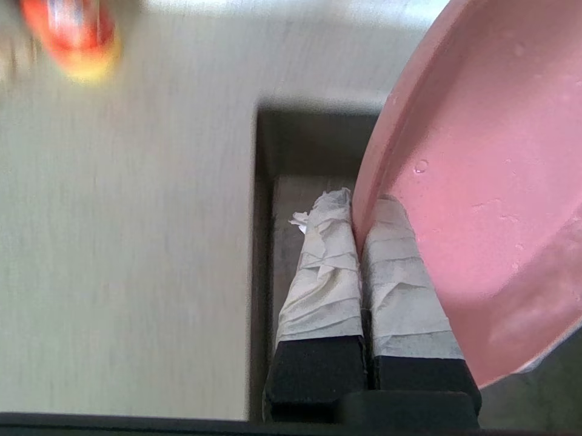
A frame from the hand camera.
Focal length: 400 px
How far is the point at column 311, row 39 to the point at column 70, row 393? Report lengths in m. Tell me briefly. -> Somewhere around 0.370 m.
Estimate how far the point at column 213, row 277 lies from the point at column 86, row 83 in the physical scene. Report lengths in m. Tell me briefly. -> About 0.199 m, straight-line.
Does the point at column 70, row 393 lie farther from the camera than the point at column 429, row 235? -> yes
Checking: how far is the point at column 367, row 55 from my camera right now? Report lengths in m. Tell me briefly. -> The point at column 367, row 55 sits about 0.397 m away.
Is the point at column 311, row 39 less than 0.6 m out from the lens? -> yes
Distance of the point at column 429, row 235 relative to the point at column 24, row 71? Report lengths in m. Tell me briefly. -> About 0.361 m apart.
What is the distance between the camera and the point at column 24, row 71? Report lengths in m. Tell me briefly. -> 0.346 m or so.
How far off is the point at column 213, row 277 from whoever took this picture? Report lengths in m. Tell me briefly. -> The depth is 0.326 m.
